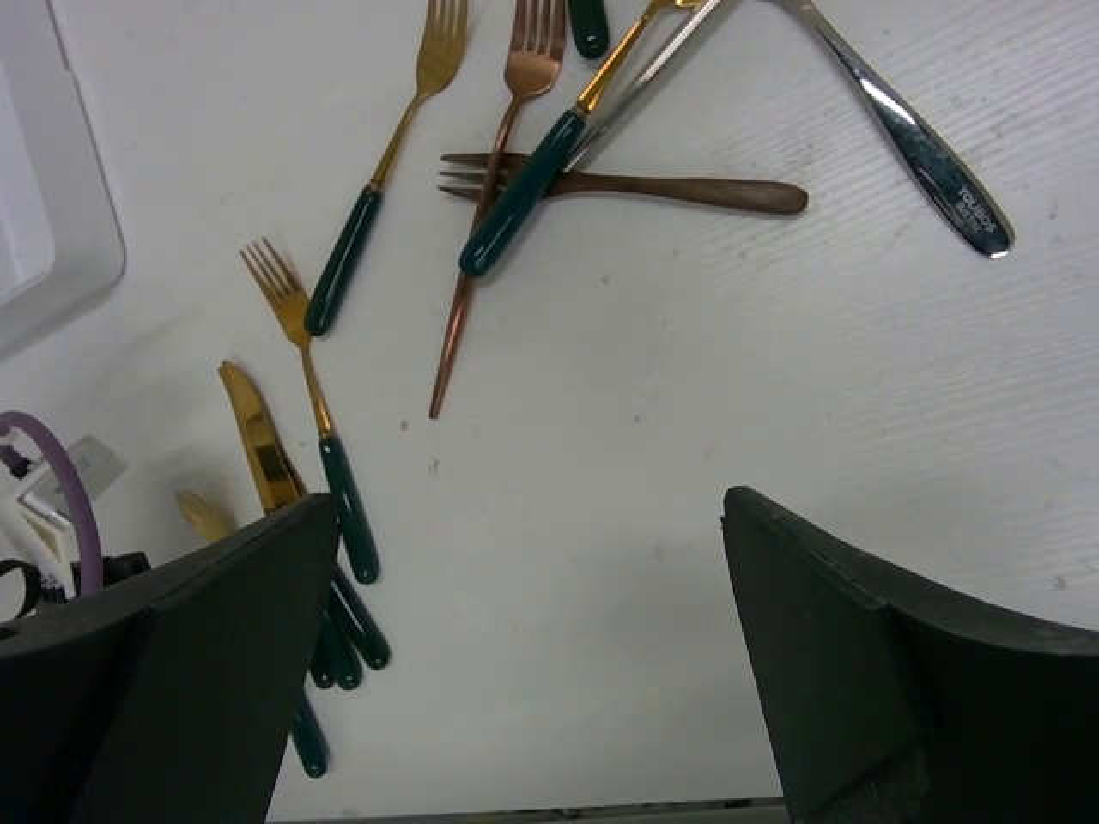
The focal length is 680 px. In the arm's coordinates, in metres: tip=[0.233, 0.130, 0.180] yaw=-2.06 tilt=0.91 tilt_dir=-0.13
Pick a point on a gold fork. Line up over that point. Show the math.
Gold fork: pixel (272, 275)
Going straight down, the gripper lands at: (694, 444)
Gap right in the image ≈ -0.229 m
Gap up in the image ≈ 0.089 m
Image right, in the arm's axes = (cos(yaw), sin(yaw)) = (cos(-2.06), sin(-2.06)) = (-0.470, -0.883)
Image up, in the arm's axes = (-sin(yaw), cos(yaw)) = (0.883, -0.470)
Move = gap right × image right + gap up × image up = -0.229 × (-0.470, -0.883) + 0.089 × (0.883, -0.470) = (0.186, 0.160) m
Goal = tip + move = (0.233, 0.130) + (0.186, 0.160) = (0.419, 0.290) m
Distance to move = √(0.186² + 0.160²) = 0.245 m
Already lined up (within 0.02 m)? 0.245 ≥ 0.02, so no
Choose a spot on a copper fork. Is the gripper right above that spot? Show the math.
Copper fork: pixel (536, 52)
Going straight down, the gripper lands at: (694, 444)
Gap right in the image ≈ -0.065 m
Gap up in the image ≈ 0.174 m
Image right, in the arm's axes = (cos(yaw), sin(yaw)) = (cos(-2.06), sin(-2.06)) = (-0.470, -0.883)
Image up, in the arm's axes = (-sin(yaw), cos(yaw)) = (0.883, -0.470)
Move = gap right × image right + gap up × image up = -0.065 × (-0.470, -0.883) + 0.174 × (0.883, -0.470) = (0.184, -0.024) m
Goal = tip + move = (0.233, 0.130) + (0.184, -0.024) = (0.417, 0.106) m
Distance to move = √(0.184² + (-0.024)²) = 0.186 m
Lined up (within 0.02 m)? 0.186 ≥ 0.02, so no
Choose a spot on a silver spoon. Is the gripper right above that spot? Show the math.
Silver spoon: pixel (940, 172)
Going straight down, the gripper lands at: (694, 444)
Gap right in the image ≈ 0.093 m
Gap up in the image ≈ 0.100 m
Image right, in the arm's axes = (cos(yaw), sin(yaw)) = (cos(-2.06), sin(-2.06)) = (-0.470, -0.883)
Image up, in the arm's axes = (-sin(yaw), cos(yaw)) = (0.883, -0.470)
Move = gap right × image right + gap up × image up = 0.093 × (-0.470, -0.883) + 0.100 × (0.883, -0.470) = (0.045, -0.129) m
Goal = tip + move = (0.233, 0.130) + (0.045, -0.129) = (0.278, 0.001) m
Distance to move = √(0.045² + (-0.129)²) = 0.137 m
Lined up (within 0.02 m)? 0.137 ≥ 0.02, so no
